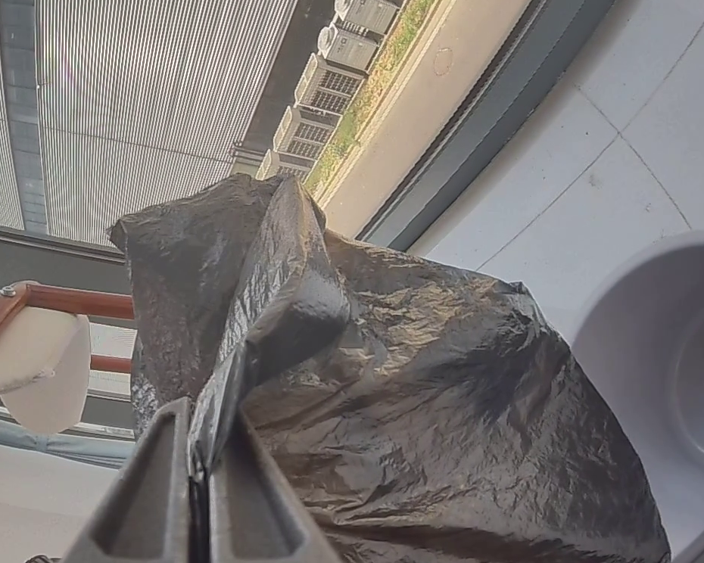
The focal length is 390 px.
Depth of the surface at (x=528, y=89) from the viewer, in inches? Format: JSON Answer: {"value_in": 21.2}
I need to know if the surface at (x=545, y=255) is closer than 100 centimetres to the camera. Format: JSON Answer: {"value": true}
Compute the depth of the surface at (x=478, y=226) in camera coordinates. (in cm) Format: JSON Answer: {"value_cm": 66.4}
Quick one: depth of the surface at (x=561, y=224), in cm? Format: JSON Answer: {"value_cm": 53.6}
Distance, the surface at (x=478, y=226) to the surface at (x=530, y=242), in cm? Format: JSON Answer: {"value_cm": 10.6}
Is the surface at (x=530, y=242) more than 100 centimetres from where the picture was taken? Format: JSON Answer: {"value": false}
